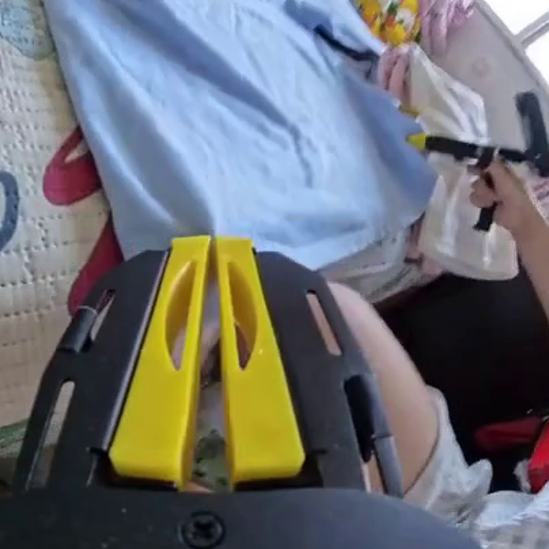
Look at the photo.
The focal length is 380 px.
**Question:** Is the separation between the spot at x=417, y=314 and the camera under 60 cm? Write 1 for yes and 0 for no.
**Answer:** 0

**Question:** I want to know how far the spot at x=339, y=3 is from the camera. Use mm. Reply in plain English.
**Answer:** Along the camera's viewing axis, the spot at x=339, y=3 is 728 mm out.

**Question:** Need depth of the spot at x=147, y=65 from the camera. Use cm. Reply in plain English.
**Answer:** Measured from the camera, the spot at x=147, y=65 is 23.4 cm away.

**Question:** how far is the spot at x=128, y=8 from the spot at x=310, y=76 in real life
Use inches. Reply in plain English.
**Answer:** The spot at x=128, y=8 lies at a distance from the spot at x=310, y=76 of about 12.0 in.

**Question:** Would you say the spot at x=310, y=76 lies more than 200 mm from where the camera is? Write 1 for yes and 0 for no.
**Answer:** 1

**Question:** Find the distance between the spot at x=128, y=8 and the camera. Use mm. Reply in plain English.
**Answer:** Seen from the camera, the spot at x=128, y=8 lies at a depth of 246 mm.

